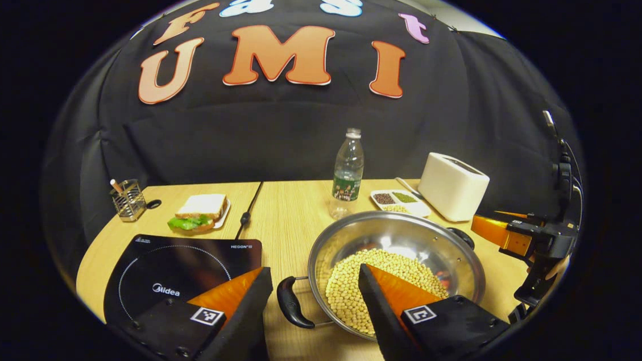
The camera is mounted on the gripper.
> Find the depth of the spot at (298, 117).
The depth is 574 millimeters.
> Estimate the camera's range to the spot at (256, 78).
477 millimeters, roughly.
> Hey, which is nearer the camera, the spot at (274, 160) or the spot at (408, 202)?
The spot at (408, 202).
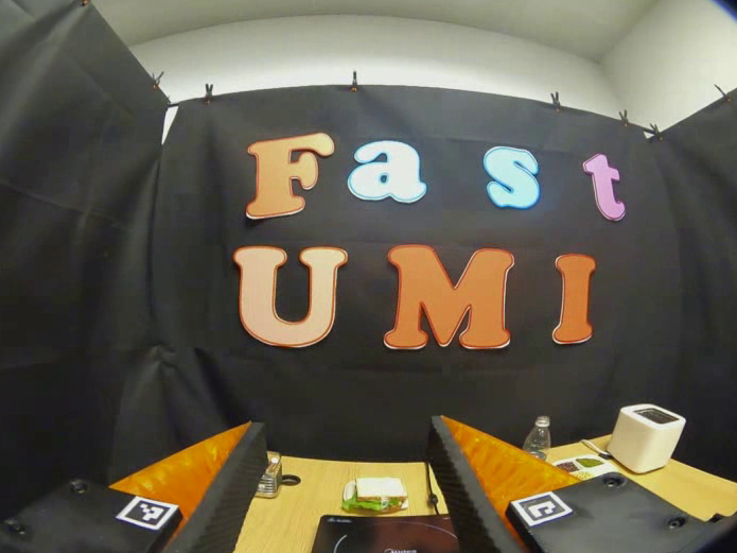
> Find the depth of the spot at (283, 503).
The depth is 558 millimeters.
> Estimate the camera's range to the spot at (222, 288).
922 millimeters, roughly.
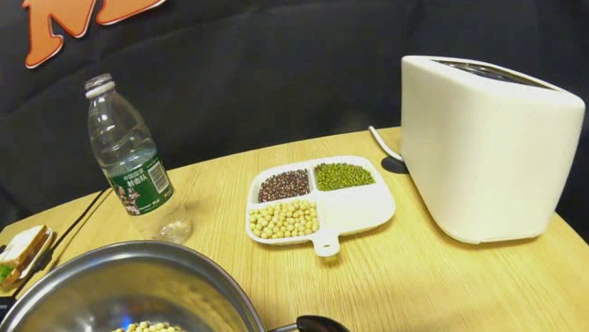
> Find the depth of the spot at (236, 191).
The depth is 370 millimeters.
> Estimate the camera's range to the spot at (137, 274).
186 millimeters, roughly.
